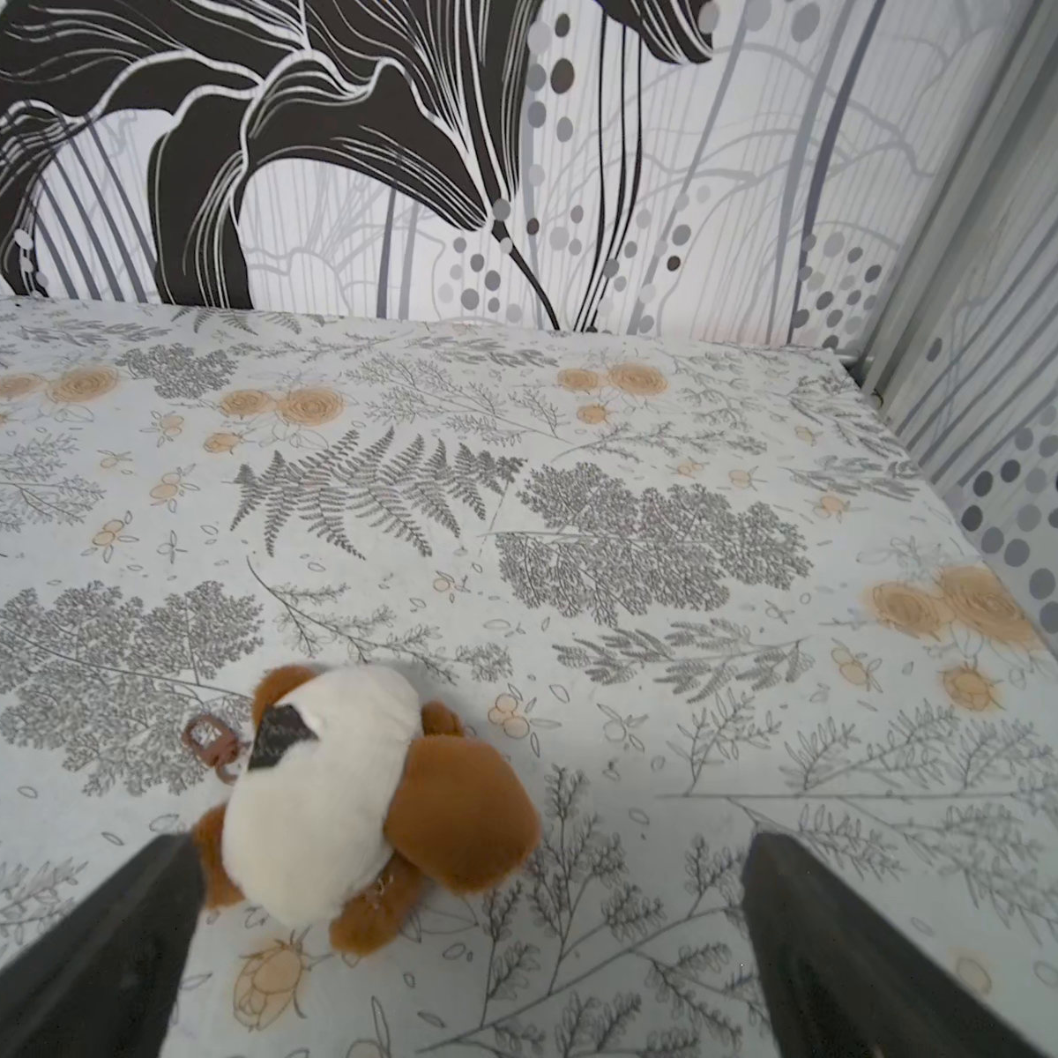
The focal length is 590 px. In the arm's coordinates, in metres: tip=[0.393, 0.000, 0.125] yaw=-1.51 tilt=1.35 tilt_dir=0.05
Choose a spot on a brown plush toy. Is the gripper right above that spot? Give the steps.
Brown plush toy: at (371, 802)
Going straight down, the gripper lands at: (458, 1039)
Error right in the image ≈ -0.027 m
Error up in the image ≈ 0.041 m
Image right, in the arm's axes = (cos(yaw), sin(yaw)) = (cos(-1.51), sin(-1.51)) = (0.061, -0.998)
Image up, in the arm's axes = (-sin(yaw), cos(yaw)) = (0.998, 0.061)
Move = error right * image right + error up * image up = -0.027 * (0.061, -0.998) + 0.041 * (0.998, 0.061) = (0.039, 0.029) m
Goal = tip + move = (0.393, 0.000) + (0.039, 0.029) = (0.432, 0.029) m
Distance to move = sqrt(0.039^2 + 0.029^2) = 0.049 m
Lined up (within 0.02 m)? 0.049 >= 0.02, so no
